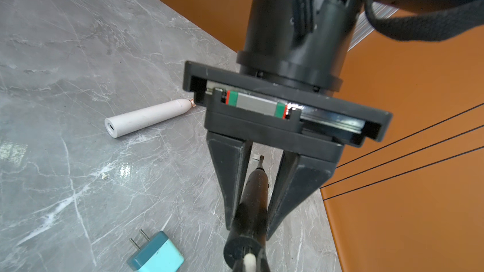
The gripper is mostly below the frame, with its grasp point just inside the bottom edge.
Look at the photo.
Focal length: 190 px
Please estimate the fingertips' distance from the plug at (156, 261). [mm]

165

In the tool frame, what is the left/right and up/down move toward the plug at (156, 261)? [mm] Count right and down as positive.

[-105, 99]

